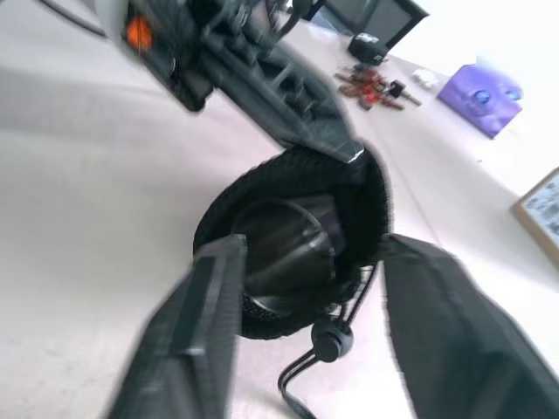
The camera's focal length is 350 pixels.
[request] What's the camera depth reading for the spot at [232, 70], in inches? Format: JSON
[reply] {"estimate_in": 5.0}
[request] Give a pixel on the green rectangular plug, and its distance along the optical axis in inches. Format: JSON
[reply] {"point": null, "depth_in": null}
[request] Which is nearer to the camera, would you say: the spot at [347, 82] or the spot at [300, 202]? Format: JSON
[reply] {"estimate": "spot at [300, 202]"}
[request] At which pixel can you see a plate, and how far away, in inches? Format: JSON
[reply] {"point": null, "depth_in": null}
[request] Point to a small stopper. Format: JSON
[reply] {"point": [326, 341]}
